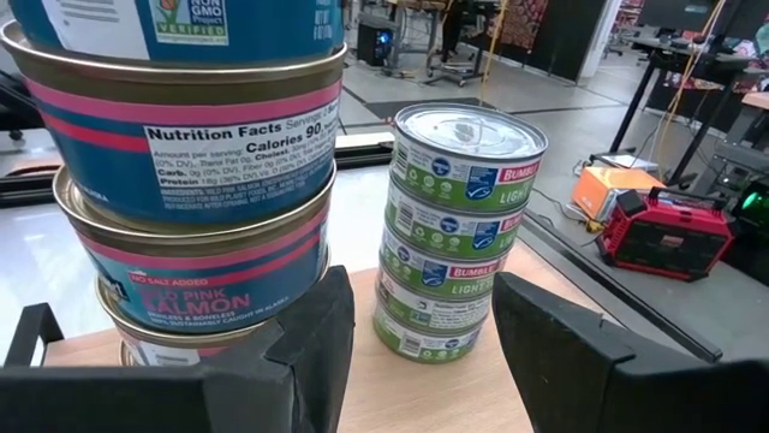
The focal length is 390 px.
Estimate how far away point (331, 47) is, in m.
0.10
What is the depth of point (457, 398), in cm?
25.2
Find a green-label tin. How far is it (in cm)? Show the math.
Location: (465, 236)
Opposite edges: (386, 213), (514, 237)
Span in the image = √((514 - 386)² + (237 - 213)²) = 130 px
True span ≈ 7.6 cm
Depth = focal length · true span / span in the image = 390 · 7.6 / 130 = 22.8 cm
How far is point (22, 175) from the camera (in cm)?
65.0
